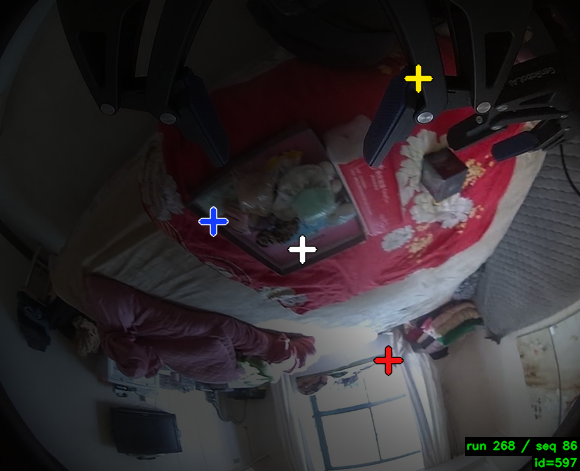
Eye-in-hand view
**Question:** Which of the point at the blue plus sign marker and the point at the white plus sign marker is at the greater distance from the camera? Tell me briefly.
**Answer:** Probably the point at the white plus sign marker.

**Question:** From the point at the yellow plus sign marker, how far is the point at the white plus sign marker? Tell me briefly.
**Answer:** Best guess: 471 mm.

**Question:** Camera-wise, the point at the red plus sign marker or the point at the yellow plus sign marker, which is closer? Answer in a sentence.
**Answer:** That would be the point at the yellow plus sign marker.

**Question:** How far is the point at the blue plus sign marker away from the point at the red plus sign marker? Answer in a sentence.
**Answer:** The distance is about 3212 mm.

